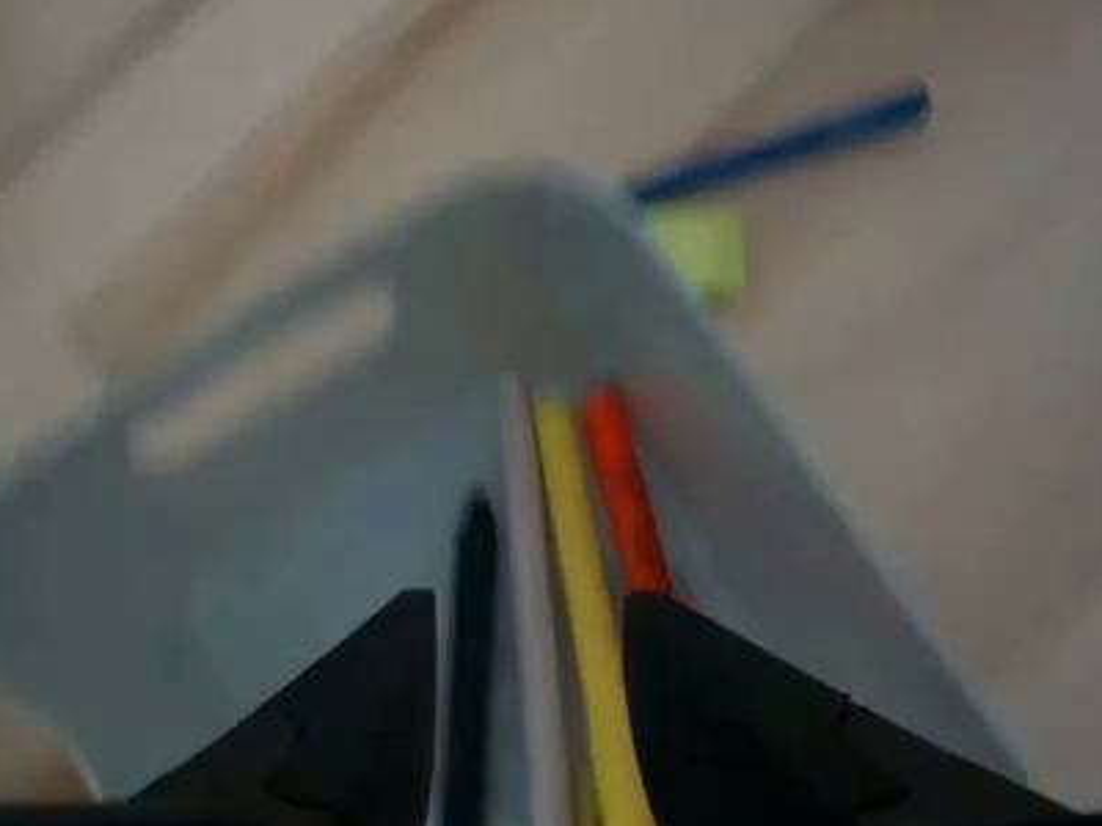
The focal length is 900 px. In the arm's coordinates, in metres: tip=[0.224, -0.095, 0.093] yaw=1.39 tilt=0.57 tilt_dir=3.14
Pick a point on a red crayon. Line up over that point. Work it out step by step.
Red crayon: at (615, 502)
Going straight down, the gripper lands at: (554, 655)
Offset right in the picture ≈ 0.014 m
Offset up in the picture ≈ 0.033 m
Picture right, in the arm's axes = (cos(yaw), sin(yaw)) = (cos(1.39), sin(1.39)) = (0.180, 0.984)
Picture up, in the arm's axes = (-sin(yaw), cos(yaw)) = (-0.984, 0.180)
Move = offset right * picture right + offset up * picture up = 0.014 * (0.180, 0.984) + 0.033 * (-0.984, 0.180) = (-0.030, 0.020) m
Target = tip + move = (0.224, -0.095) + (-0.030, 0.020) = (0.194, -0.075) m
Distance to move = sqrt((-0.030)^2 + 0.020^2) = 0.036 m
Already lined up (within 0.02 m)? 0.036 >= 0.02, so no
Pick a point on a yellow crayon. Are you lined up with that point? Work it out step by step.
Yellow crayon: at (601, 664)
Going straight down, the gripper lands at: (554, 655)
Offset right in the picture ≈ 0.010 m
Offset up in the picture ≈ -0.002 m
Picture right, in the arm's axes = (cos(yaw), sin(yaw)) = (cos(1.39), sin(1.39)) = (0.180, 0.984)
Picture up, in the arm's axes = (-sin(yaw), cos(yaw)) = (-0.984, 0.180)
Move = offset right * picture right + offset up * picture up = 0.010 * (0.180, 0.984) + (-0.002) * (-0.984, 0.180) = (0.004, 0.009) m
Target = tip + move = (0.224, -0.095) + (0.004, 0.009) = (0.228, -0.086) m
Distance to move = sqrt(0.004^2 + 0.009^2) = 0.010 m
Lined up (within 0.02 m)? 0.010 < 0.02, so yes
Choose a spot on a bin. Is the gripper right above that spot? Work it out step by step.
Bin: at (235, 502)
Going straight down, the gripper lands at: (554, 655)
Offset right in the picture ≈ -0.073 m
Offset up in the picture ≈ 0.034 m
Picture right, in the arm's axes = (cos(yaw), sin(yaw)) = (cos(1.39), sin(1.39)) = (0.180, 0.984)
Picture up, in the arm's axes = (-sin(yaw), cos(yaw)) = (-0.984, 0.180)
Move = offset right * picture right + offset up * picture up = -0.073 * (0.180, 0.984) + 0.034 * (-0.984, 0.180) = (-0.047, -0.066) m
Target = tip + move = (0.224, -0.095) + (-0.047, -0.066) = (0.177, -0.161) m
Distance to move = sqrt((-0.047)^2 + (-0.066)^2) = 0.081 m
Lined up (within 0.02 m)? 0.081 >= 0.02, so no
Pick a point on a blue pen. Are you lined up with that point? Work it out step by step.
Blue pen: at (783, 144)
Going straight down, the gripper lands at: (554, 655)
Offset right in the picture ≈ 0.060 m
Offset up in the picture ≈ 0.125 m
Picture right, in the arm's axes = (cos(yaw), sin(yaw)) = (cos(1.39), sin(1.39)) = (0.180, 0.984)
Picture up, in the arm's axes = (-sin(yaw), cos(yaw)) = (-0.984, 0.180)
Move = offset right * picture right + offset up * picture up = 0.060 * (0.180, 0.984) + 0.125 * (-0.984, 0.180) = (-0.112, 0.082) m
Target = tip + move = (0.224, -0.095) + (-0.112, 0.082) = (0.112, -0.013) m
Distance to move = sqrt((-0.112)^2 + 0.082^2) = 0.139 m
Lined up (within 0.02 m)? 0.139 >= 0.02, so no
